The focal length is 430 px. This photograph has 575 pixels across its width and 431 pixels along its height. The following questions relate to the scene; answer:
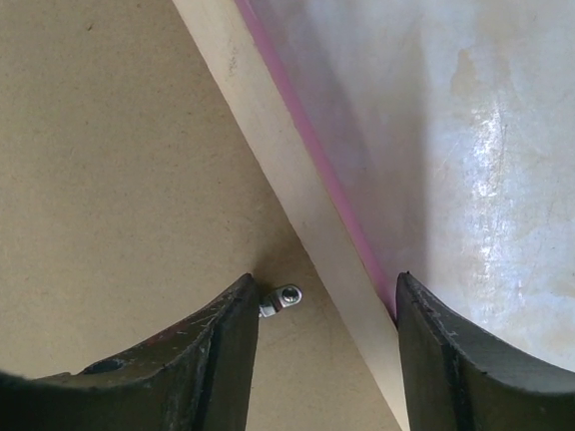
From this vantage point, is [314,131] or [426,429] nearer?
[426,429]

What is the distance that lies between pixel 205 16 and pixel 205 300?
0.10 meters

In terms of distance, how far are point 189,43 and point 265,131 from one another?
0.04m

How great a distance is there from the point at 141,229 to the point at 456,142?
0.12 m

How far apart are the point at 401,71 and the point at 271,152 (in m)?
0.05

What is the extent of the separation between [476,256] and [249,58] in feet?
0.32

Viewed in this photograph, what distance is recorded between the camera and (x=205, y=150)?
15.1 centimetres

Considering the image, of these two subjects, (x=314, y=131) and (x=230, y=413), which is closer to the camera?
(x=230, y=413)

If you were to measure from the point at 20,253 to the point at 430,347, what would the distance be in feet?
0.53

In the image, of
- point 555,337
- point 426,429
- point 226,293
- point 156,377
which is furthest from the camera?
point 555,337

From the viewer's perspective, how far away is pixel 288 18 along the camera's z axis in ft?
0.44

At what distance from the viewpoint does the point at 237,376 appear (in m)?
0.11

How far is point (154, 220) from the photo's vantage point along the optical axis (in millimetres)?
163

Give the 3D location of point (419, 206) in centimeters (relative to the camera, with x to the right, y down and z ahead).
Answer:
(4.5, -0.3, 14.2)

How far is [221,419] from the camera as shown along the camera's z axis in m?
0.09

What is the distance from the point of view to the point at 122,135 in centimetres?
15.5

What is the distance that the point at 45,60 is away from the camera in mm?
153

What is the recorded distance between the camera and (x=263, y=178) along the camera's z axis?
15.0 cm

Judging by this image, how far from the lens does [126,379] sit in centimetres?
6.5

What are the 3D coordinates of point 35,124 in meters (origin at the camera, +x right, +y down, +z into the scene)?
(-0.086, -0.032, 0.160)

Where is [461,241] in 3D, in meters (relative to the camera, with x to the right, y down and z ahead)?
(0.060, 0.009, 0.143)

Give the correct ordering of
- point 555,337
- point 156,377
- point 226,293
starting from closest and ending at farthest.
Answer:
point 156,377, point 226,293, point 555,337

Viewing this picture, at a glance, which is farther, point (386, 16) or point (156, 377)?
point (386, 16)
